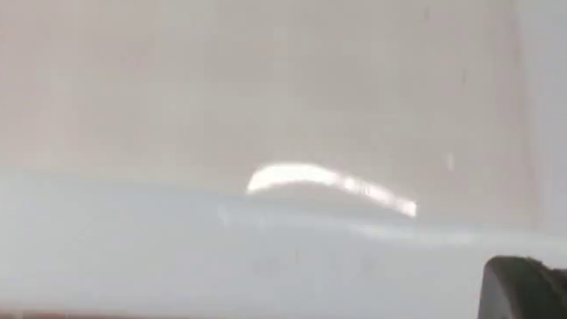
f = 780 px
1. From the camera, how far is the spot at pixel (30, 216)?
Around 15.9 cm
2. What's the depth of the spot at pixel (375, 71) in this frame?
Around 35.1 cm
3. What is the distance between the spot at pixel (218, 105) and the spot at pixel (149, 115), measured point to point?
Around 3.0 cm
